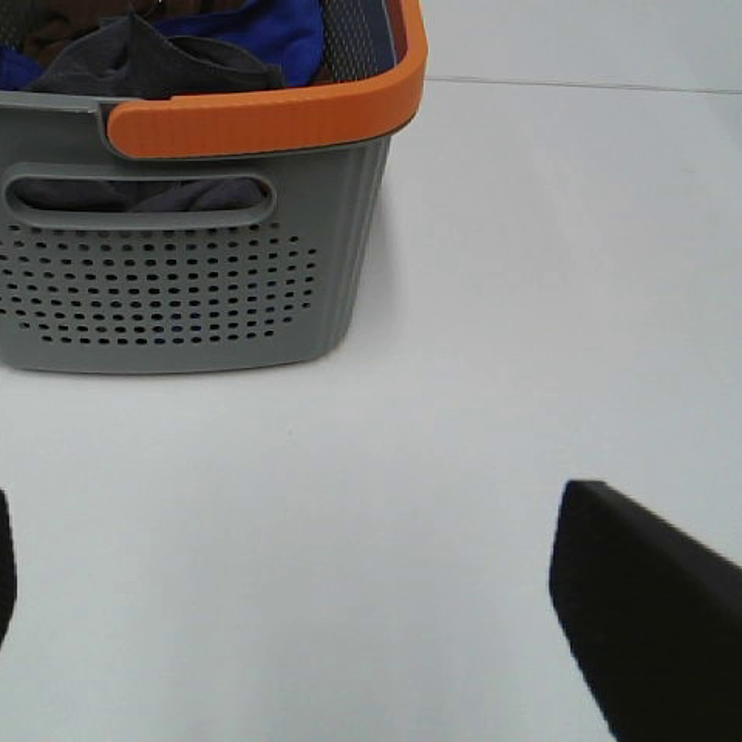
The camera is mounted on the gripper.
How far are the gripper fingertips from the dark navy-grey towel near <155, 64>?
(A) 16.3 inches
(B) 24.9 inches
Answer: A
